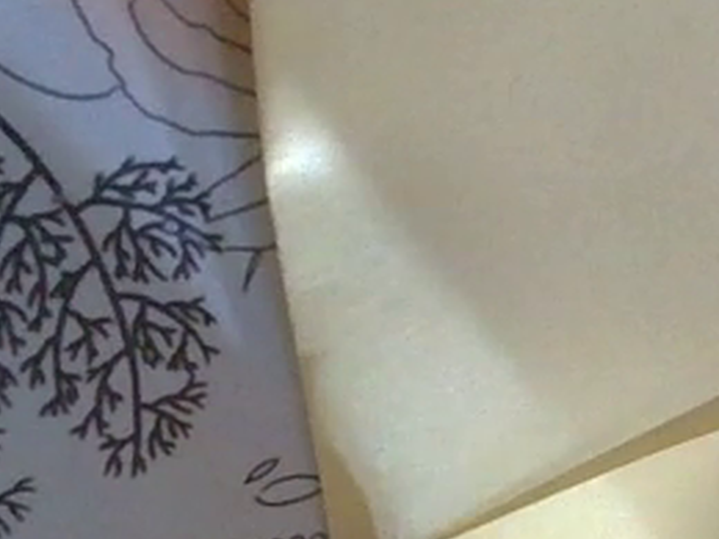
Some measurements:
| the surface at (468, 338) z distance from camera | 8.8 cm |
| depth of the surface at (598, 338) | 9.5 cm |
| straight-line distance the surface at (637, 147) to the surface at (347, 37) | 2.9 cm |
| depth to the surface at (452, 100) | 8.0 cm |
